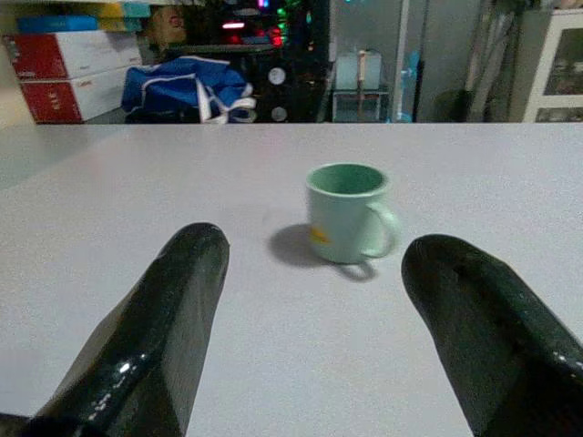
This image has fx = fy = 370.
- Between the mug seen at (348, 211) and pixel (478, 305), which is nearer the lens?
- Pixel (478, 305)
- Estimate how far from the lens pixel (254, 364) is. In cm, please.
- Approx. 26.8 cm
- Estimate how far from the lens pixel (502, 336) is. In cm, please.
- Approx. 6.5 cm
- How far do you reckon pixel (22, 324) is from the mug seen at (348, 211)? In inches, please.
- Approx. 11.6 in
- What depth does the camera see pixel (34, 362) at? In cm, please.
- Approx. 28.1 cm
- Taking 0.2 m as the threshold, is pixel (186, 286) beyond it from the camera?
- No
